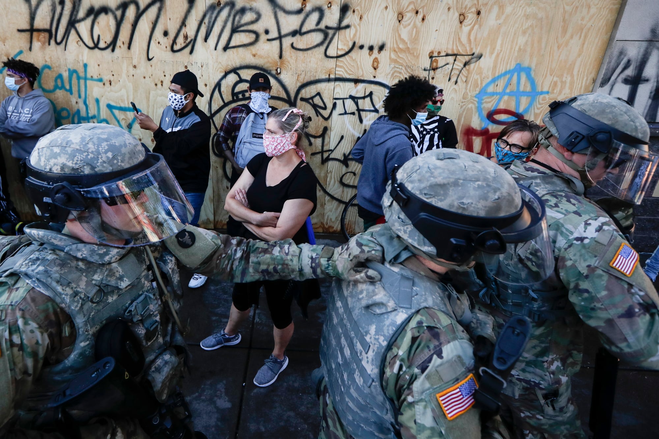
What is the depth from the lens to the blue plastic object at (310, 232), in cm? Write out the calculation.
Opposite edges: (307, 216), (312, 244)
Real size parallel to the image plane ~ 20.2 cm
Size in pixels = sqrt((312 - 307)**2 + (244 - 216)**2) = 28 px
Focal length ~ 420 px
Depth = focal length * real size / size in pixels = 420 * 20.2 / 28 = 303.0 cm
